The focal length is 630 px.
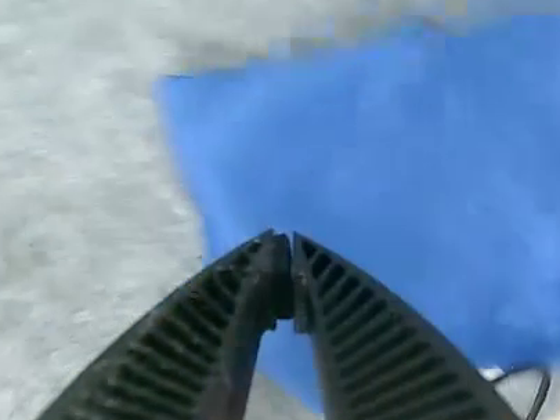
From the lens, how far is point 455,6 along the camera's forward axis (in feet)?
0.80

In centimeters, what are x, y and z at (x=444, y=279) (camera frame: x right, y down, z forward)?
(7.0, 3.0, 26.8)

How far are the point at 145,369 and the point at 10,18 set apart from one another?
0.21 m

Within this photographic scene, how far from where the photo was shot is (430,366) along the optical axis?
9.6 cm

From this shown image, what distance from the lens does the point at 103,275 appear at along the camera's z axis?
285mm

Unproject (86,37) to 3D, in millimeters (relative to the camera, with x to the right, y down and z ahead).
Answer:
(-78, -70, 256)

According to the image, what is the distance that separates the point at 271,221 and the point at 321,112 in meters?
0.05

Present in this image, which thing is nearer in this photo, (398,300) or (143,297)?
(398,300)

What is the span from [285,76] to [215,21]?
3.6 cm

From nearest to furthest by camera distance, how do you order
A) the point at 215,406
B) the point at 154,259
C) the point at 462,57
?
1. the point at 215,406
2. the point at 462,57
3. the point at 154,259

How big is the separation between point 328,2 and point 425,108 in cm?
5.8

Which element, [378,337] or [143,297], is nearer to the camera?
[378,337]

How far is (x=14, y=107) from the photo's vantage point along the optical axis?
0.870 ft

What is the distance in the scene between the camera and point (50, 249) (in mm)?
283

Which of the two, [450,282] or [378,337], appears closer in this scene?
[378,337]

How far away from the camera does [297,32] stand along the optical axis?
0.25 metres

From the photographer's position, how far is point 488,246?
0.861 ft

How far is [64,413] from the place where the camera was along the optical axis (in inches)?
3.54

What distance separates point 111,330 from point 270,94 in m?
0.13

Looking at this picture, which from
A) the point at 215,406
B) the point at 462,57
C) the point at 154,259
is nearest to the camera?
the point at 215,406

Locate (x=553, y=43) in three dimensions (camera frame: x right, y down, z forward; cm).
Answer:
(10.8, -6.6, 24.2)

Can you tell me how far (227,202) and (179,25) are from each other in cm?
7.5

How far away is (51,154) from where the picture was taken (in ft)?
0.89
